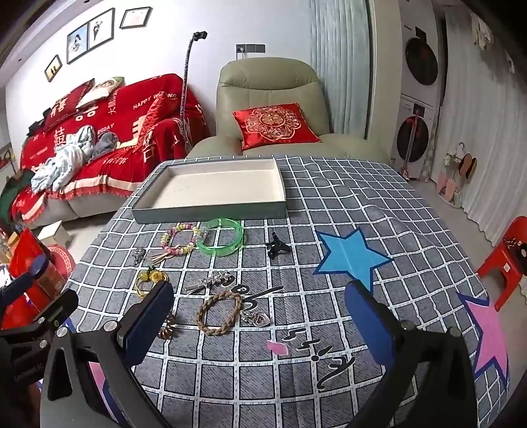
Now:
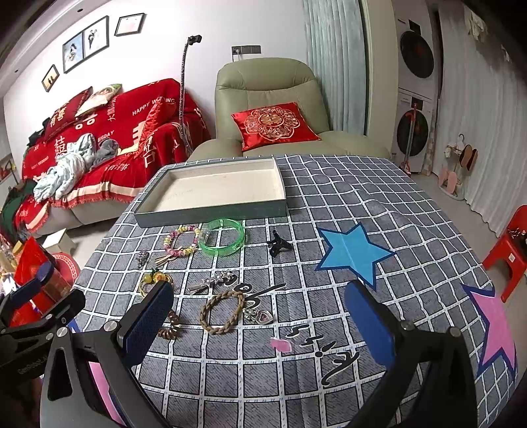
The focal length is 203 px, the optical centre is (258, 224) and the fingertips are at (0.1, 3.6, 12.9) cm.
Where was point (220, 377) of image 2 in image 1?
[216, 378]
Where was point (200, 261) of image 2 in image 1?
[198, 261]
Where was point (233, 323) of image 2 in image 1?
[229, 324]
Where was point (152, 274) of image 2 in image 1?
[148, 272]
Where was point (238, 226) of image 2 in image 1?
[236, 226]
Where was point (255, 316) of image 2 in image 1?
[252, 319]
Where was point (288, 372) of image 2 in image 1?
[284, 376]
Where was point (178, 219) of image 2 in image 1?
[175, 216]
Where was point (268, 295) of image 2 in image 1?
[266, 297]
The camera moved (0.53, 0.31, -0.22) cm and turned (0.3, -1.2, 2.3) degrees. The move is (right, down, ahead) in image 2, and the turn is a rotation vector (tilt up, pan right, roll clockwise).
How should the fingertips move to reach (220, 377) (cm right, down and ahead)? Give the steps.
In image 1: (216, 378)
Lens distortion: too large to triangulate
Estimated depth ≈ 15.8 cm
Right of the camera ≈ -3.7 cm
Down from the camera ≈ 15.2 cm
Offset = (right, down, depth) − fingertips = (-3.7, 15.2, 15.8) − (0.1, 3.6, 12.9) = (-3.8, 11.6, 2.9) cm
Is that point where the fingertips would close? no
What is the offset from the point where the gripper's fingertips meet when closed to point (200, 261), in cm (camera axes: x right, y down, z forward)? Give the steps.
In image 1: (198, 261)
Lens distortion: small
With the camera's turn undone = (198, 261) rotated by (-0.3, 1.2, -2.3) degrees = (204, 264)
Shift in x = 204 − 200 = 4 px, too small to triangulate
Estimated depth ≈ 28.3 cm
Right of the camera ≈ -8.3 cm
Down from the camera ≈ 5.4 cm
Offset = (right, down, depth) − fingertips = (-8.3, 5.4, 28.3) − (0.1, 3.6, 12.9) = (-8.4, 1.8, 15.4) cm
Is that point where the fingertips would close? no
